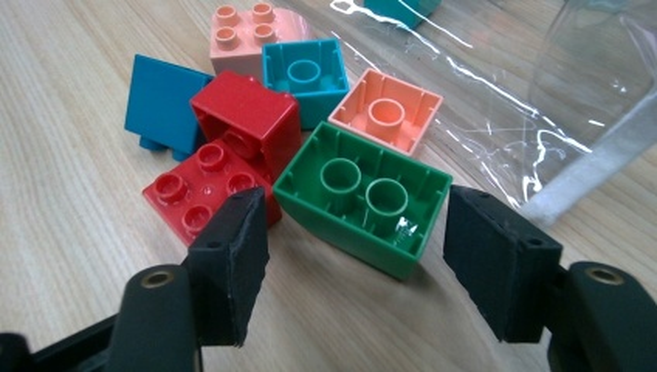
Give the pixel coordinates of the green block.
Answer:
(361, 199)

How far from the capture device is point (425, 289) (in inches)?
4.41

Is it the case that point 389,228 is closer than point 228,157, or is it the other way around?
point 389,228

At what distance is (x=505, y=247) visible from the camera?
70 millimetres

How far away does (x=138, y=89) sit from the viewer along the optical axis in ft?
0.408

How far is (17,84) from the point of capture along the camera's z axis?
0.158m

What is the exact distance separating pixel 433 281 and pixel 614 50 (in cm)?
16.4

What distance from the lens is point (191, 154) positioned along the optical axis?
125 mm

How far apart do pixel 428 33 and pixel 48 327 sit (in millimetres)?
203

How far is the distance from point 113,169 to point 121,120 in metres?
0.026

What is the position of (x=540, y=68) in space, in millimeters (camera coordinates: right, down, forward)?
(105, -59, 165)

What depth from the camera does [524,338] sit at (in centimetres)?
7.1

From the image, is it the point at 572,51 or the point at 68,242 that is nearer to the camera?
the point at 68,242

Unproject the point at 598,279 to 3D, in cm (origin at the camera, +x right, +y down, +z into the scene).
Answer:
(5.0, 1.7, 6.2)

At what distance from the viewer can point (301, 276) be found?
0.114 m

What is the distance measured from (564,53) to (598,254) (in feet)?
0.360

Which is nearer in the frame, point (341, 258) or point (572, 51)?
point (341, 258)

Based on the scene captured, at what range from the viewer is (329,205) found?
0.091 meters
